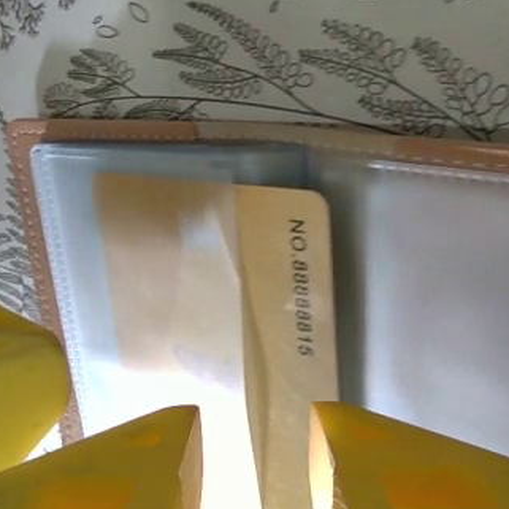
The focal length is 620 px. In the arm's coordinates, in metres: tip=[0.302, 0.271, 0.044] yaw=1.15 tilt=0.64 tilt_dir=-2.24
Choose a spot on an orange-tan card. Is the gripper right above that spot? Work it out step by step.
Orange-tan card: at (284, 295)
Where the gripper would land: (316, 377)
Gap right in the image ~ -0.006 m
Gap up in the image ~ 0.014 m
Image right, in the arm's axes = (cos(yaw), sin(yaw)) = (cos(1.15), sin(1.15)) = (0.408, 0.913)
Image up, in the arm's axes = (-sin(yaw), cos(yaw)) = (-0.913, 0.408)
Move = gap right * image right + gap up * image up = -0.006 * (0.408, 0.913) + 0.014 * (-0.913, 0.408) = (-0.015, 0.000) m
Goal = tip + move = (0.302, 0.271) + (-0.015, 0.000) = (0.287, 0.271) m
Length of the move = sqrt((-0.015)**2 + 0.000**2) = 0.015 m
Lined up (within 0.02 m)? 0.015 < 0.02, so yes
